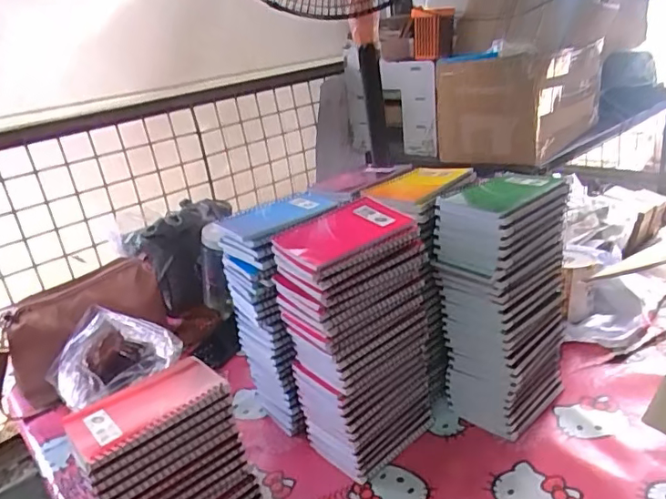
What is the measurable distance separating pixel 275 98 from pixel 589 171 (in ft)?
3.819

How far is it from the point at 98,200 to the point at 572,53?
989mm

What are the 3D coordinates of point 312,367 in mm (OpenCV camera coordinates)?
(-22, 130, 589)

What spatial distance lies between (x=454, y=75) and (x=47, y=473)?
0.963 m

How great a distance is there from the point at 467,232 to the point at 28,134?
2.433 feet

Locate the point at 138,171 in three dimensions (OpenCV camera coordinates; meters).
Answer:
(-0.387, -0.155, 1.058)

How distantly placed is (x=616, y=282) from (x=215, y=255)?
0.672 m

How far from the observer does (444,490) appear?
57.9cm

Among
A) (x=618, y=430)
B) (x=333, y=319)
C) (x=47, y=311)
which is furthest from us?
(x=47, y=311)

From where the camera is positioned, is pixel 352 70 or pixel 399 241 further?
pixel 352 70

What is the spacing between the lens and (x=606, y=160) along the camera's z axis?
1.761 m

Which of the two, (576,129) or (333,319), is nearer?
(333,319)

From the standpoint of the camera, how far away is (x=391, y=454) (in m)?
0.632

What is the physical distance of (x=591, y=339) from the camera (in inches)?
30.31

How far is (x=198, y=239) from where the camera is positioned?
3.324 feet

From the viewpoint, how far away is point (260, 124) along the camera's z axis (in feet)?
4.029

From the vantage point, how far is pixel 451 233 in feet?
1.933

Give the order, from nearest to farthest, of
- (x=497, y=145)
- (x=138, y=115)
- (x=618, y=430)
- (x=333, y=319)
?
1. (x=333, y=319)
2. (x=618, y=430)
3. (x=138, y=115)
4. (x=497, y=145)

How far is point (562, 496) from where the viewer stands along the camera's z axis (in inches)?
21.63

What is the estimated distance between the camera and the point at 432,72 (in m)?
1.145

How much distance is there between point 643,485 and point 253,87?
40.38 inches

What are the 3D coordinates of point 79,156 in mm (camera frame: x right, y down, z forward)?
(-462, -170, 973)

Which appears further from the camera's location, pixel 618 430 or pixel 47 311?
pixel 47 311
